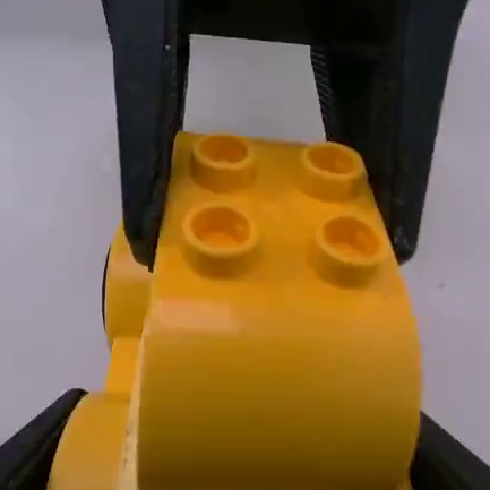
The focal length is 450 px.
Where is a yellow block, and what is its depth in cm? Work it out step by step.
Pixel: (281, 371)
Edges: (149, 312), (414, 326)
Size in the image = sqrt((414 - 149)^2 + (326 - 312)^2) = 265 px
True size ≈ 3.3 cm
Distance from the camera = focal length * true size / size in the image = 450 * 3.3 / 265 = 5.6 cm
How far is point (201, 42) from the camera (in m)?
0.25
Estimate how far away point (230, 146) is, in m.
0.08
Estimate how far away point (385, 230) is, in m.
0.07
